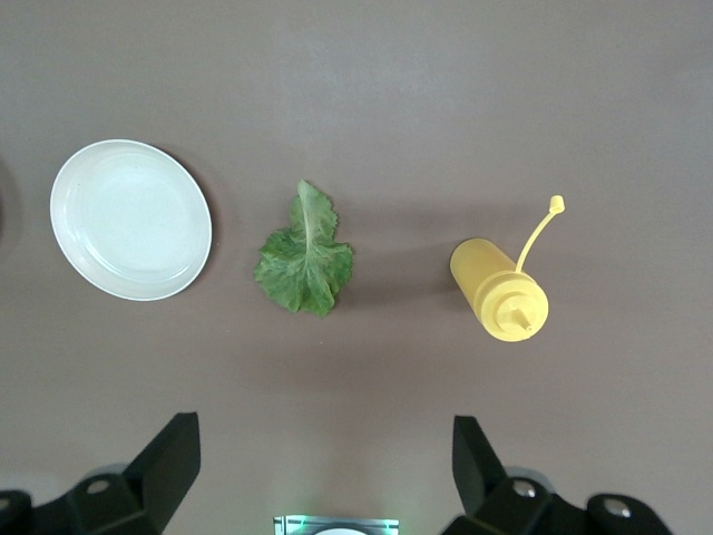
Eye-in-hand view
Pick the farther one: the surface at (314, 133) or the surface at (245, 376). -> surface at (245, 376)
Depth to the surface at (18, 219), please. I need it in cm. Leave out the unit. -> 54.8
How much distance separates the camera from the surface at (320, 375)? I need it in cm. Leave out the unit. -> 59.6
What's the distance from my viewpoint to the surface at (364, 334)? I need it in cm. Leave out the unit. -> 57.8
